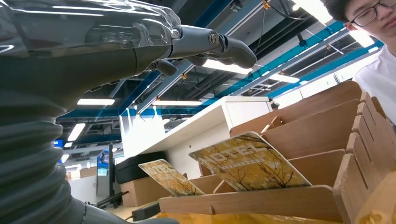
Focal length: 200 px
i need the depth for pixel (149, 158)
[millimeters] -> 1002 mm
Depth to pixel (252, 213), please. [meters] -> 0.130 m
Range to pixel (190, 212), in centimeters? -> 18.3 cm
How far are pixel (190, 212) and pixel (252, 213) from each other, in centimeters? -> 7.3 cm
